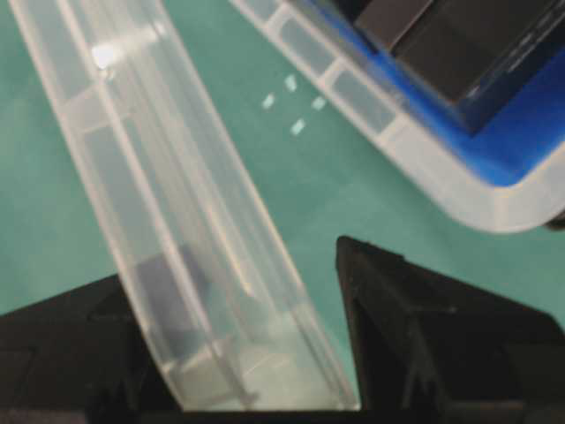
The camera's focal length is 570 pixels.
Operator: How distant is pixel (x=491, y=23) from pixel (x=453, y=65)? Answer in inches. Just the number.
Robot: 0.7
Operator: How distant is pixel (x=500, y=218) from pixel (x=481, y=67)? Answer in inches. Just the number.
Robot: 2.1
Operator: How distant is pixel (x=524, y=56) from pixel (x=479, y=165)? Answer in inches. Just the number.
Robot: 1.9
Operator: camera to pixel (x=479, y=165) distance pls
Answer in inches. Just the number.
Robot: 9.2
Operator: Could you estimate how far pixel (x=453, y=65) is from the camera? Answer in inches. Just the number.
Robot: 7.5
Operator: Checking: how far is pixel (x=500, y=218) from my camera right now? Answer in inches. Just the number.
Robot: 6.4
